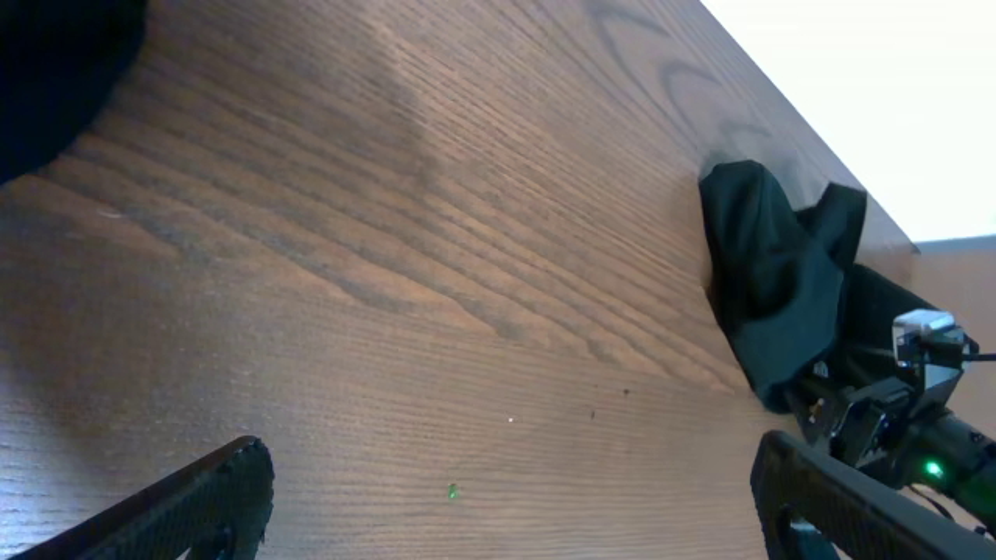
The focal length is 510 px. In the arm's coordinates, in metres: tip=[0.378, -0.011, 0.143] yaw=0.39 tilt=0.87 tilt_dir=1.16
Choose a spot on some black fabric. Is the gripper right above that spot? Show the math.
Black fabric: pixel (70, 39)
Going straight down, the gripper lands at: (261, 388)
Error right in the image ~ -0.071 m
Error up in the image ~ 0.118 m
Image right, in the arm's axes = (cos(yaw), sin(yaw)) = (cos(0.39), sin(0.39)) = (0.925, 0.380)
Image up, in the arm's axes = (-sin(yaw), cos(yaw)) = (-0.380, 0.925)
Move = error right * image right + error up * image up = -0.071 * (0.925, 0.380) + 0.118 * (-0.380, 0.925) = (-0.111, 0.082) m
Goal = tip + move = (0.378, -0.011) + (-0.111, 0.082) = (0.267, 0.071) m
Distance to move = sqrt((-0.111)**2 + 0.082**2) = 0.138 m
Lined up (within 0.02 m)? 0.138 >= 0.02, so no
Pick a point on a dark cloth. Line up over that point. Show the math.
Dark cloth: pixel (783, 251)
Going straight down, the gripper lands at: (261, 388)
Error right in the image ~ 0.413 m
Error up in the image ~ 0.100 m
Image right, in the arm's axes = (cos(yaw), sin(yaw)) = (cos(0.39), sin(0.39)) = (0.925, 0.380)
Image up, in the arm's axes = (-sin(yaw), cos(yaw)) = (-0.380, 0.925)
Move = error right * image right + error up * image up = 0.413 * (0.925, 0.380) + 0.100 * (-0.380, 0.925) = (0.344, 0.249) m
Goal = tip + move = (0.378, -0.011) + (0.344, 0.249) = (0.722, 0.238) m
Distance to move = sqrt(0.344**2 + 0.249**2) = 0.425 m
Lined up before the move (within 0.02 m)? 0.425 >= 0.02, so no
